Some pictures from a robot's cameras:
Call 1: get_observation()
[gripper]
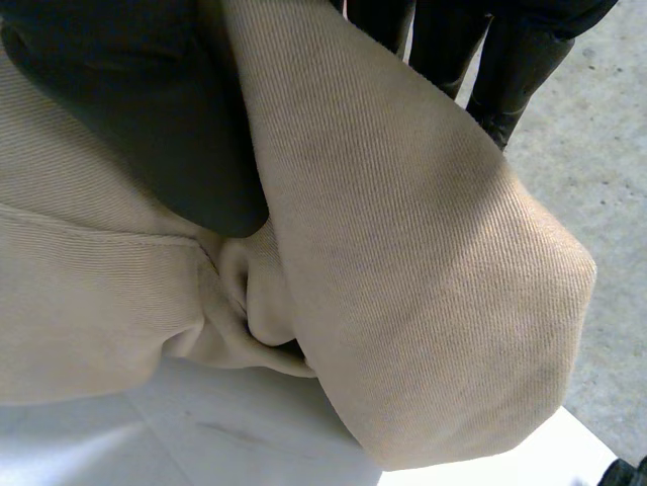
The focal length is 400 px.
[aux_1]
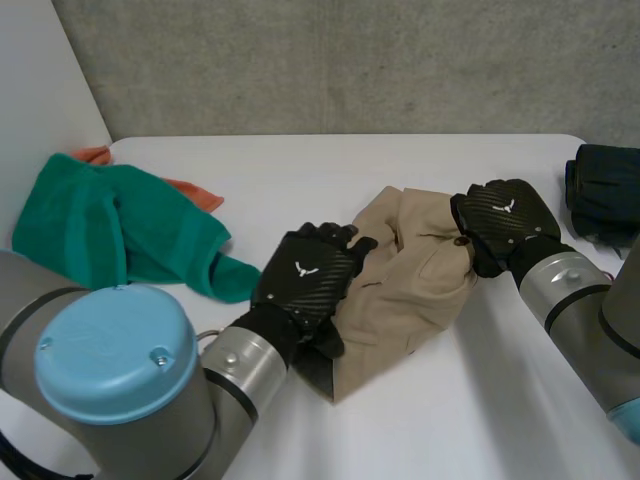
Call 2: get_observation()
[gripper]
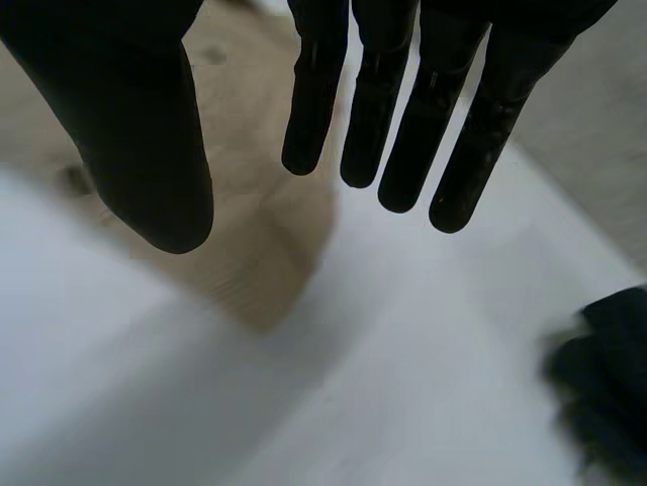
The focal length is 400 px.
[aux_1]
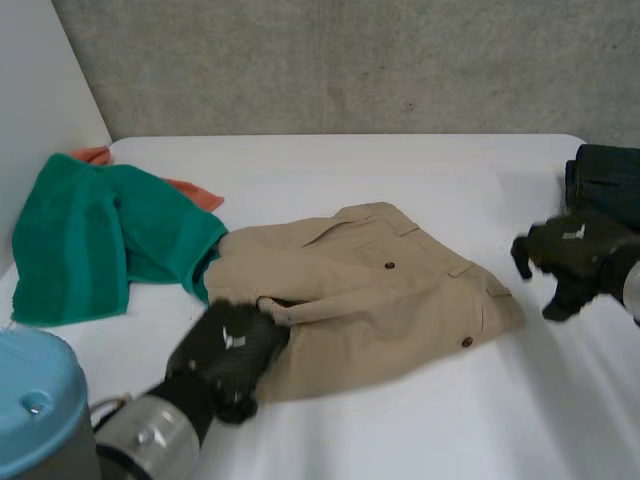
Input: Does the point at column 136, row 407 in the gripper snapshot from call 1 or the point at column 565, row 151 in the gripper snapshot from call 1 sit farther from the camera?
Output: Of the point at column 136, row 407 in the gripper snapshot from call 1 and the point at column 565, row 151 in the gripper snapshot from call 1, the one sitting further away is the point at column 565, row 151 in the gripper snapshot from call 1.
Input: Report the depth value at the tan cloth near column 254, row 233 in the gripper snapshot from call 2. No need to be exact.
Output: The z-distance from the camera to the tan cloth near column 254, row 233 in the gripper snapshot from call 2 is 28 centimeters.
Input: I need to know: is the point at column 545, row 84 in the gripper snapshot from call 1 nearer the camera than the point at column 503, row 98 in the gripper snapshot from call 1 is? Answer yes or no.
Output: No
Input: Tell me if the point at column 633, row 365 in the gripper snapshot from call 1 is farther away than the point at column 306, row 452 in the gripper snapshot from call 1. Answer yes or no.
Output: Yes
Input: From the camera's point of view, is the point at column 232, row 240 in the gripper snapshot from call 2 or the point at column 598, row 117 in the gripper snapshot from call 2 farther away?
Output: Seen from the camera, of the point at column 598, row 117 in the gripper snapshot from call 2 and the point at column 232, row 240 in the gripper snapshot from call 2 the further one is the point at column 598, row 117 in the gripper snapshot from call 2.
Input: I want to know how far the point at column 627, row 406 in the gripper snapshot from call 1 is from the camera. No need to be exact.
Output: Along the camera's viewing axis, the point at column 627, row 406 in the gripper snapshot from call 1 is 57 centimeters out.
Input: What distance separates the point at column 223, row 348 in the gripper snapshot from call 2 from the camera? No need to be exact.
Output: Judging by eye, the point at column 223, row 348 in the gripper snapshot from call 2 is 22 centimeters from the camera.
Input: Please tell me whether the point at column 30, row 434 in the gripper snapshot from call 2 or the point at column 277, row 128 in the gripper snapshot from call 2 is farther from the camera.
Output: Between the point at column 30, row 434 in the gripper snapshot from call 2 and the point at column 277, row 128 in the gripper snapshot from call 2, the one lying at greater depth is the point at column 277, row 128 in the gripper snapshot from call 2.
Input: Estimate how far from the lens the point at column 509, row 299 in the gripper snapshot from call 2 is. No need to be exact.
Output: In camera coordinates, the point at column 509, row 299 in the gripper snapshot from call 2 has a depth of 38 centimeters.
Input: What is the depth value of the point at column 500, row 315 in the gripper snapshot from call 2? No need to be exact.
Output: The camera sees the point at column 500, row 315 in the gripper snapshot from call 2 at a depth of 36 centimeters.
